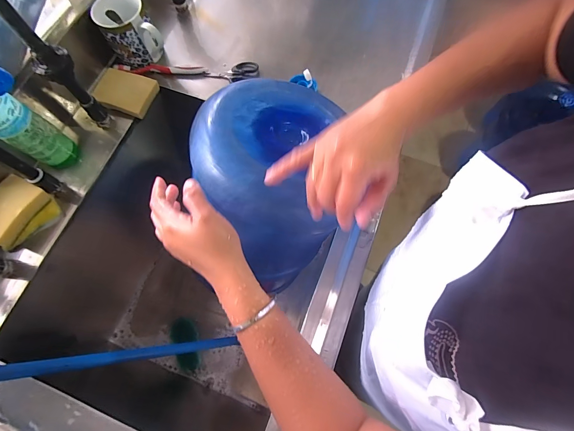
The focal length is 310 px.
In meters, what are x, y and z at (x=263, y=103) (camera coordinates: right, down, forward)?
(-0.033, -0.155, 0.433)

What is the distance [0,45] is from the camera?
45.1 centimetres

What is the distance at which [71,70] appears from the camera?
47.7 centimetres

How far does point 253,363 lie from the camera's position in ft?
1.00

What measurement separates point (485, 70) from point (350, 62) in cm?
36.3

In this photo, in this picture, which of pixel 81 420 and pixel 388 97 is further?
pixel 81 420

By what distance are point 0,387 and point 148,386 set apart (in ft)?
0.98

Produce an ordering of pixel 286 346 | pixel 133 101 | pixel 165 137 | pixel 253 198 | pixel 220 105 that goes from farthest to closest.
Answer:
pixel 165 137 → pixel 133 101 → pixel 220 105 → pixel 253 198 → pixel 286 346

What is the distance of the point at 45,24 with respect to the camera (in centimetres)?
63.6

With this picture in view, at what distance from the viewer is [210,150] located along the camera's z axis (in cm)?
37.0

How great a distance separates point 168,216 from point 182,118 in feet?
1.64

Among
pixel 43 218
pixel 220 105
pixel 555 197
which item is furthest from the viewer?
pixel 43 218

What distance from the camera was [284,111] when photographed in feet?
1.45

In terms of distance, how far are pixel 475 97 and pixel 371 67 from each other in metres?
0.35

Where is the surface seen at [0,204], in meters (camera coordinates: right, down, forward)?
(-0.452, -0.018, 0.494)

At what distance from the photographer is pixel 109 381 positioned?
657 mm

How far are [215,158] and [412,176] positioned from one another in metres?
1.34

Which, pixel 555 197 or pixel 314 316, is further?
pixel 314 316

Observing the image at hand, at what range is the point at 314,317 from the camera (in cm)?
47.1

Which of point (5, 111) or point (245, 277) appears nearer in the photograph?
point (245, 277)

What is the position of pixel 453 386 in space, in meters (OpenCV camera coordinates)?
(0.094, 0.097, 0.177)

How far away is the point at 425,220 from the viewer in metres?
0.33

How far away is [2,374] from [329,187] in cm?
50.3
